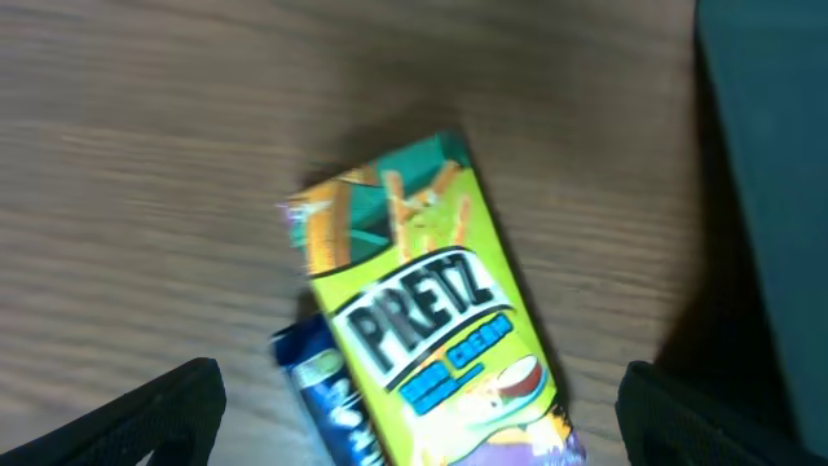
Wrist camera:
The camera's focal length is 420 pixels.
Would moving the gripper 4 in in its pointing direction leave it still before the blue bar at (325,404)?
Nope.

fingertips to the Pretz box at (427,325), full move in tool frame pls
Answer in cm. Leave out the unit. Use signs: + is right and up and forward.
[0.5, -3.5, 6.4]

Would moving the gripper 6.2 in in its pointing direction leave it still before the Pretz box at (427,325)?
Nope.

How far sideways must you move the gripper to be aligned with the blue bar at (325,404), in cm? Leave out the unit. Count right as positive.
-3.8

